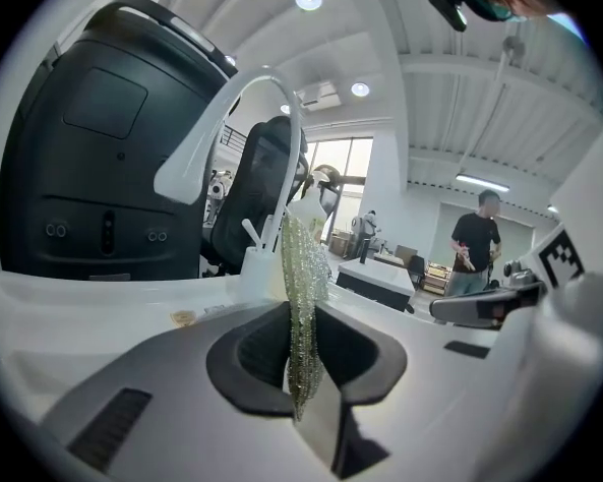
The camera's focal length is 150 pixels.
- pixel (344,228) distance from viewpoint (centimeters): 529.6
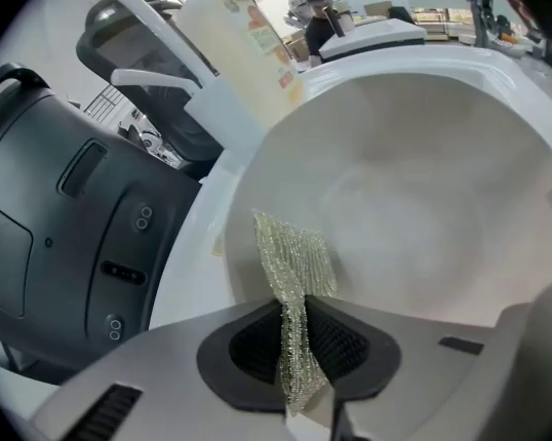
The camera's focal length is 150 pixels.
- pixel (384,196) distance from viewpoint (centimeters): 15.1
